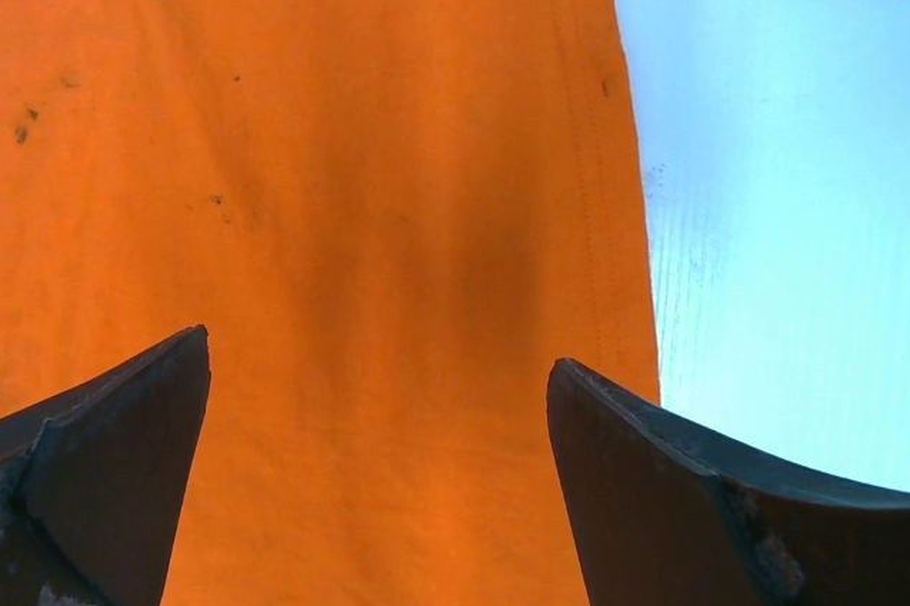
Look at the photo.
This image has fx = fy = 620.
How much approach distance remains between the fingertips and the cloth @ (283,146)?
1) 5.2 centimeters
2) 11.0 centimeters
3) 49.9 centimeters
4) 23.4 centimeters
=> 2) 11.0 centimeters
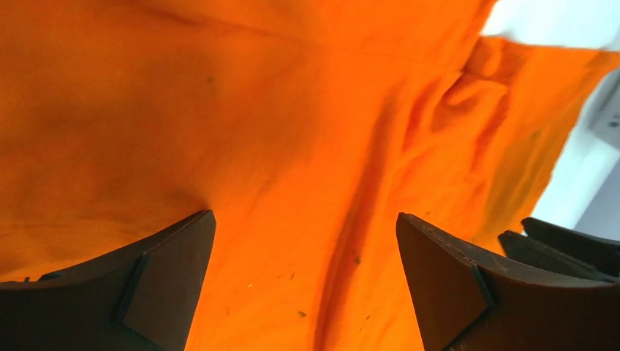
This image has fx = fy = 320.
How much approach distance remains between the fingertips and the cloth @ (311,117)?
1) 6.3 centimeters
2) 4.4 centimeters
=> 2) 4.4 centimeters
